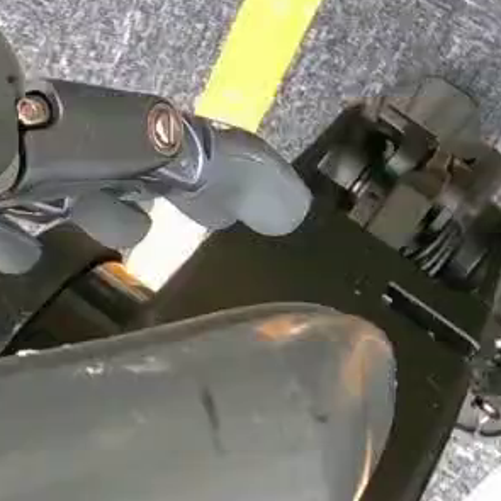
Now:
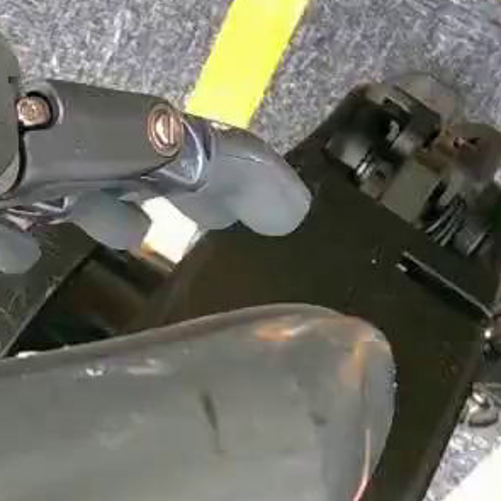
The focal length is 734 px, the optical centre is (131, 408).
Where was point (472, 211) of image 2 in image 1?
[470, 232]
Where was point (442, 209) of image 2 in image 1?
[435, 233]
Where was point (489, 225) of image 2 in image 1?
[487, 247]
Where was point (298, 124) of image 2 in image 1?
[308, 127]
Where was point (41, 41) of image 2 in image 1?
[51, 42]
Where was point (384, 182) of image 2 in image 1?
[376, 205]
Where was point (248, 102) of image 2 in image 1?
[258, 105]
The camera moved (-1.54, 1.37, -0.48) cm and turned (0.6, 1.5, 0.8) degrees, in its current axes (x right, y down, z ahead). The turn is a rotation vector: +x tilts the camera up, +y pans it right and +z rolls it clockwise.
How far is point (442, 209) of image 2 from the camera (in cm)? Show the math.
Match in image 1: (435, 233)
Lens distortion: small
Without the rotation = (435, 233) rotated by (-0.6, -1.5, -0.8) degrees = (410, 239)
Disparity in x = 410 - 442 = -32 px
Pixels from centre = 410 - 131 = 279 px
Depth = (focal length * move right - pixels from centre * move ahead) / disparity = (734 * (-1.54) - 279 * (-0.48)) / (-32) = (-1130.36 - (-133.92)) / (-32) = -996.44 / (-32) = 31.1 cm
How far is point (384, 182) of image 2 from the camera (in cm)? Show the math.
Match in image 1: (376, 205)
Lens distortion: small
Without the rotation = (376, 205) rotated by (-0.6, -1.5, -0.8) degrees = (351, 212)
Disparity in x = 351 - 384 = -33 px
Pixels from centre = 351 - 131 = 220 px
Depth = (focal length * move right - pixels from centre * move ahead) / disparity = (734 * (-1.54) - 220 * (-0.48)) / (-33) = (-1130.36 - (-105.6)) / (-33) = -1024.76 / (-33) = 31.1 cm
